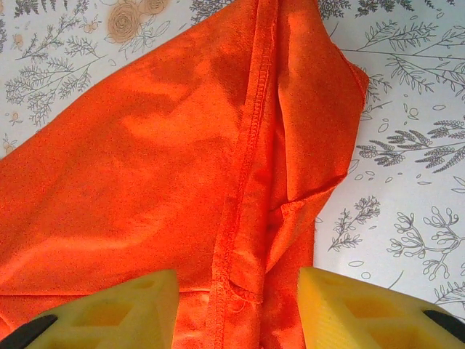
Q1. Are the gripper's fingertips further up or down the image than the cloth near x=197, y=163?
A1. down

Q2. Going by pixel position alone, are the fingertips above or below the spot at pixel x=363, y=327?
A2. above

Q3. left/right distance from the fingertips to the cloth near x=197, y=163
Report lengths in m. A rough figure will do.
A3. left 0.03 m

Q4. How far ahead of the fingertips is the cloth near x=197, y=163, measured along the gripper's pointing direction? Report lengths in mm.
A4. 161 mm

